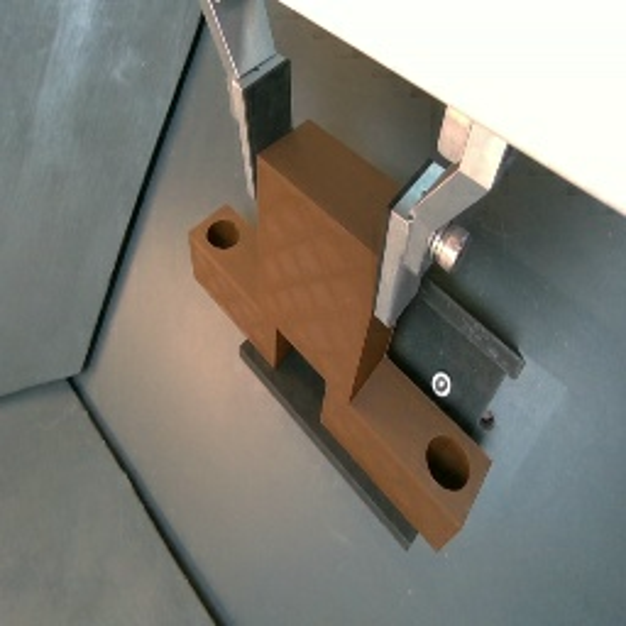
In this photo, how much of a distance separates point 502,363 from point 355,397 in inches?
2.40

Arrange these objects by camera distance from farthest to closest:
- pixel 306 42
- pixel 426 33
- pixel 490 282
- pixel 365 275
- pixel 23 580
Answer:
pixel 23 580 > pixel 306 42 > pixel 490 282 > pixel 365 275 > pixel 426 33

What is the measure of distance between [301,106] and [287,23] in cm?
4.5

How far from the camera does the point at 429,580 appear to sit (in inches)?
8.36

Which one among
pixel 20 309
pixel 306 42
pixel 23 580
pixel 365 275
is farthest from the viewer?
pixel 20 309

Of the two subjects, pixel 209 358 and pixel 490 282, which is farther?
pixel 209 358

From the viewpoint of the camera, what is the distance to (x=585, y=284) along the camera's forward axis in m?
0.179

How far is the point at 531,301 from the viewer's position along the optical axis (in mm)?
189

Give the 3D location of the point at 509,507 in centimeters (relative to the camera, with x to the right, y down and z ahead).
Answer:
(10.5, 7.5, 19.4)

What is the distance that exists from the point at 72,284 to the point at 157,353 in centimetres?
8.6

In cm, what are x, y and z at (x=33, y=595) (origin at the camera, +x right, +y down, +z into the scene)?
(-19.7, 15.3, 27.3)

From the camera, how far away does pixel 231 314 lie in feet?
0.705

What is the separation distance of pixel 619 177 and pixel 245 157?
0.115 meters

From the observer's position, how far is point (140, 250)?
1.025 ft

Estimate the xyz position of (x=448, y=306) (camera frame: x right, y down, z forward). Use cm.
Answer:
(6.0, -0.2, 16.1)

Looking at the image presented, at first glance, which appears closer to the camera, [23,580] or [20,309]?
[23,580]

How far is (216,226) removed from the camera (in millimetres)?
221

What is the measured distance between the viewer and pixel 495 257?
19.6cm

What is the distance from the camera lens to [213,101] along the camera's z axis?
0.277 meters

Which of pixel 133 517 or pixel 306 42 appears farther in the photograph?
pixel 133 517

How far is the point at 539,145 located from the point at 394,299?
5.9 cm

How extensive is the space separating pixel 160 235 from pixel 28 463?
18.2cm

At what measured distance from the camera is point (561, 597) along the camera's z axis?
18.4 centimetres
